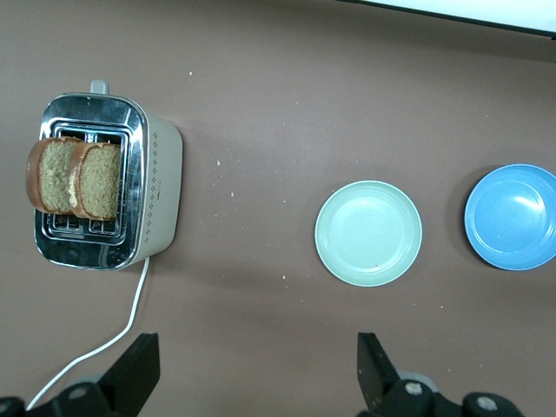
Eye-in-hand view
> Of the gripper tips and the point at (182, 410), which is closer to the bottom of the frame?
the point at (182, 410)
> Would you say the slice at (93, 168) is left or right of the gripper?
left
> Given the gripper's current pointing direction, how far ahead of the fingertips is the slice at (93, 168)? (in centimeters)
29 centimeters
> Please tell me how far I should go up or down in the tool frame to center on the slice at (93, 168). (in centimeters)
9 centimeters up
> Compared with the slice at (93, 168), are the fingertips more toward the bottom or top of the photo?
bottom
